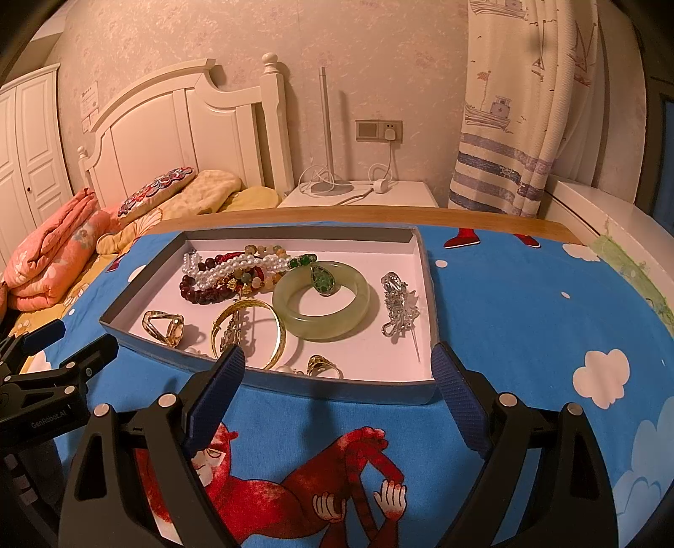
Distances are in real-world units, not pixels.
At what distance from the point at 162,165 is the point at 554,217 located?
59.83 inches

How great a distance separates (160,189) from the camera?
2.406 feet

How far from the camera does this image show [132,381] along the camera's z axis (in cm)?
15.6

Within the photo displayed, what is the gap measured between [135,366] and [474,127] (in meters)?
0.834

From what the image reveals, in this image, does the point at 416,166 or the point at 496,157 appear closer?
the point at 496,157

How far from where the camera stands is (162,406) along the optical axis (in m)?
0.062

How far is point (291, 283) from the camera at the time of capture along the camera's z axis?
0.223 metres

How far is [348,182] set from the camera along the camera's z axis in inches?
37.33

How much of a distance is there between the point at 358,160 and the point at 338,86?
31.2 cm

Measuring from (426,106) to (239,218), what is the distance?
823 mm

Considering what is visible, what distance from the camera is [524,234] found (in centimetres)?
30.0

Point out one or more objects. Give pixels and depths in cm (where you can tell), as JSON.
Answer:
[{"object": "shallow grey box", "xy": [265, 376], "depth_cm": 14.1}, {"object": "curtain", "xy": [522, 113], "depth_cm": 44.2}, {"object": "gold bangle", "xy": [274, 336]}, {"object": "green jade bangle", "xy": [322, 300]}, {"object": "pearl necklace", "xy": [236, 264]}, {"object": "silver brooch", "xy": [397, 306], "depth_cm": 19.6}]

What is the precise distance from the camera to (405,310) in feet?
0.650

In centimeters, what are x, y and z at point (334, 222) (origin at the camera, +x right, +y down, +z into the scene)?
(-0.6, -7.1, 32.2)

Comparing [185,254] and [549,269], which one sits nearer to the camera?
[549,269]

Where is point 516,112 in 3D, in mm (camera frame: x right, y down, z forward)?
(462, -433, 453)

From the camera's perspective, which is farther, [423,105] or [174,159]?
[174,159]

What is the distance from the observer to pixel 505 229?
0.308 metres
